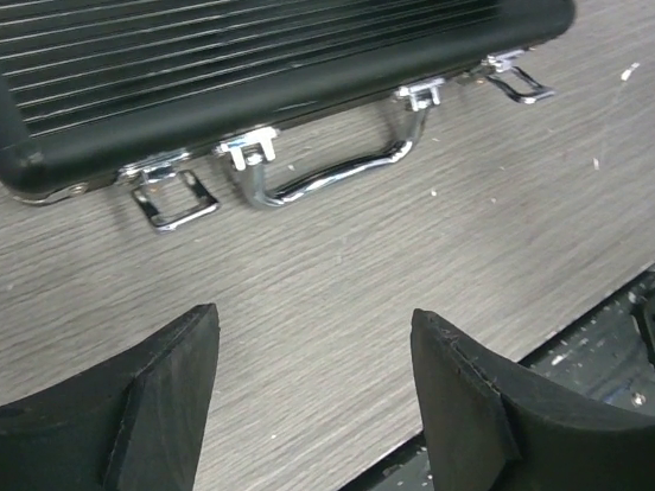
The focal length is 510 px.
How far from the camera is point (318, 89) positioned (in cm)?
23.3

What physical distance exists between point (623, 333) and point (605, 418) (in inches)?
15.27

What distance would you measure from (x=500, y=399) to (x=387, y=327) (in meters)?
0.22

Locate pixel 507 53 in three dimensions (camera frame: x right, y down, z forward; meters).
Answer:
(0.097, -0.104, 0.279)

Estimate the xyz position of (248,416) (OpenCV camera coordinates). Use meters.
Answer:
(-0.040, 0.087, 0.257)

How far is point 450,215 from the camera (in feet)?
1.06

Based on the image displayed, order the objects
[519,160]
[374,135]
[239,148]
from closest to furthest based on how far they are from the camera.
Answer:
[239,148] < [374,135] < [519,160]

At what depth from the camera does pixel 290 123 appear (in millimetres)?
240

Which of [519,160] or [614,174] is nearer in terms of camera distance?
[519,160]

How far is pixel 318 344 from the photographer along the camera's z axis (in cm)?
27.7

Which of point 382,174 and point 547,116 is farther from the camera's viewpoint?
point 547,116

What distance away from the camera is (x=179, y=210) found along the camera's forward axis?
24.5 centimetres

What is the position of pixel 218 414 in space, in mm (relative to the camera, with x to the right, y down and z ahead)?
(-54, 83, 250)

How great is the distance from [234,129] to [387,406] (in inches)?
7.00

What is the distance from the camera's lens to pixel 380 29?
0.791 feet

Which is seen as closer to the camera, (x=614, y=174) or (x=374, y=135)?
(x=374, y=135)

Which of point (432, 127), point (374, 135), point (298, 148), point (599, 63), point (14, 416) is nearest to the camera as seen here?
point (14, 416)

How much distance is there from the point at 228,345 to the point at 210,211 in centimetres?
6.7

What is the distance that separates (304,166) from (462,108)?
4.75 inches

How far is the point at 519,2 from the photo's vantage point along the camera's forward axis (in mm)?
268

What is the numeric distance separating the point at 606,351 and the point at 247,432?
285 millimetres

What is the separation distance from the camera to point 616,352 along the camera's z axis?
1.286 ft

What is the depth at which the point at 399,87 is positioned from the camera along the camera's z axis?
26.5 cm
